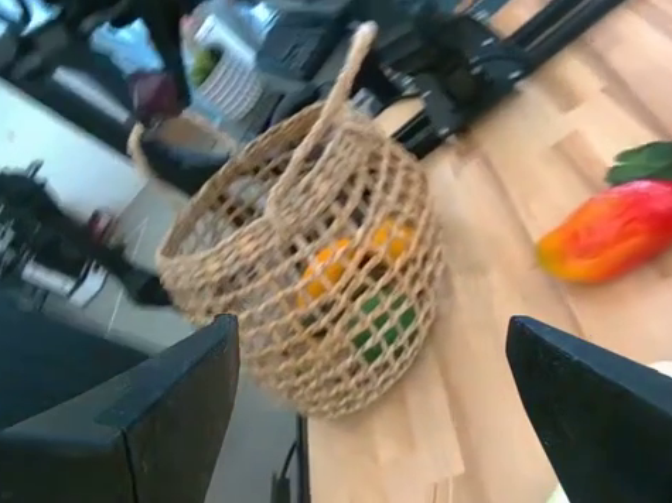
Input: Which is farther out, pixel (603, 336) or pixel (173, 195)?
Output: pixel (173, 195)
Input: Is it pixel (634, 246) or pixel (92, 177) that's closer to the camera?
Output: pixel (634, 246)
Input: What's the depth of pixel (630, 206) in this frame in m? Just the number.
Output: 0.346
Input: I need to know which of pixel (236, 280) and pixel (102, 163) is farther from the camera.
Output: pixel (102, 163)
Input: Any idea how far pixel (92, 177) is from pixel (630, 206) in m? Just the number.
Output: 5.734
